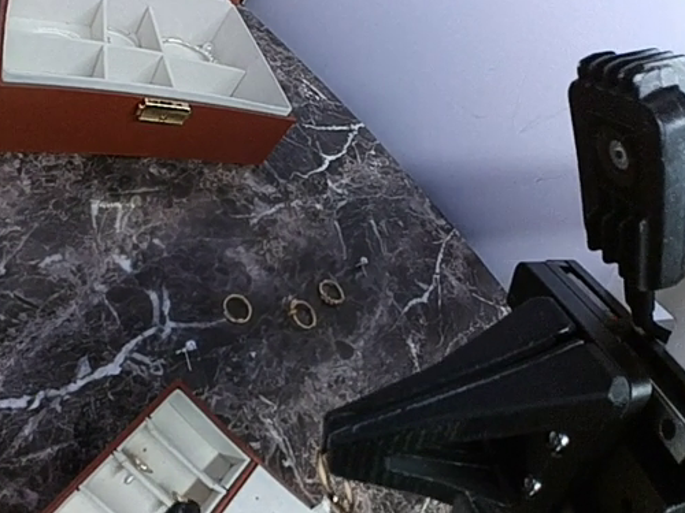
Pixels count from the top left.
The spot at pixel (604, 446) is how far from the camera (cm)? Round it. Around 11cm.
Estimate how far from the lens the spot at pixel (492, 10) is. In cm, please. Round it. Approximately 52cm.
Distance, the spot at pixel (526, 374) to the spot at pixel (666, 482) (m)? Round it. 0.05m or so.
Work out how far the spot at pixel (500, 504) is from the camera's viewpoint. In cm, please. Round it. Its depth is about 13cm.
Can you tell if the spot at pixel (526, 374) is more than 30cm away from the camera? No
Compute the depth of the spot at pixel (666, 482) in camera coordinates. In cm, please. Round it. It's about 10cm away.
